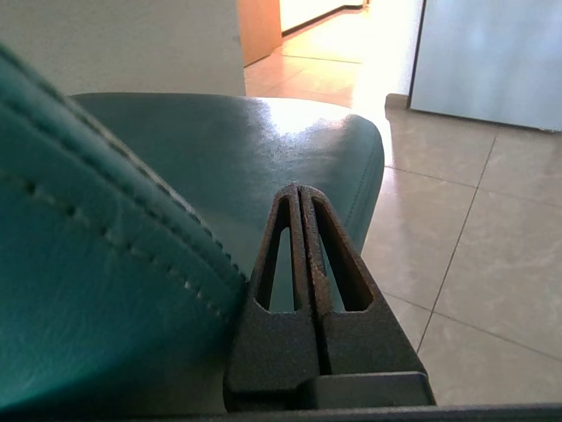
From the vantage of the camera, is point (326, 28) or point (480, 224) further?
point (326, 28)

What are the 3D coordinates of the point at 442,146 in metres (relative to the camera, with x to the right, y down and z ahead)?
(0.671, -0.268, 1.564)

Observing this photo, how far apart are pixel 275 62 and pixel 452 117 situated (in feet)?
4.480

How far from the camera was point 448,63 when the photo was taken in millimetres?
1629

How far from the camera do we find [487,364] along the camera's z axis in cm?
79.8

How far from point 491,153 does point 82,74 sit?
4.829 ft

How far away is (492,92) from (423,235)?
87.4 cm

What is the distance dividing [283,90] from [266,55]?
703mm

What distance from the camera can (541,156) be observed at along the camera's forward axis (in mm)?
1453

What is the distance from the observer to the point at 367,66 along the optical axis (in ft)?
7.951

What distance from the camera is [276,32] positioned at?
2.761 m

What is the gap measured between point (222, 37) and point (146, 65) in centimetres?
19.7

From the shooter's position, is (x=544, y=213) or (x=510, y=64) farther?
(x=510, y=64)

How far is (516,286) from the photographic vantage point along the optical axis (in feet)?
3.151

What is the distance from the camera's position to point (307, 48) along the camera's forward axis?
2854 millimetres

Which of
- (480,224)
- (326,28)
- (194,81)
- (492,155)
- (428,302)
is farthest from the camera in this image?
(326,28)

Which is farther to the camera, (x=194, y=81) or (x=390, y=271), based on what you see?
(x=390, y=271)

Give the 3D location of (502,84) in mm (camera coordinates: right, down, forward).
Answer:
(915, -523, 1560)

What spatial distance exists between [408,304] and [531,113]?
1141mm

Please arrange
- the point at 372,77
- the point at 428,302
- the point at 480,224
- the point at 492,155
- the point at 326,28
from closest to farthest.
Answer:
the point at 428,302
the point at 480,224
the point at 492,155
the point at 372,77
the point at 326,28

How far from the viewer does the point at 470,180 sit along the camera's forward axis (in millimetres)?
1350

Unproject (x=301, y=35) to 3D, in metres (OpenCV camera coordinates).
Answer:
(0.174, -1.490, 3.178)

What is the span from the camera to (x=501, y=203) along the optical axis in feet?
4.055
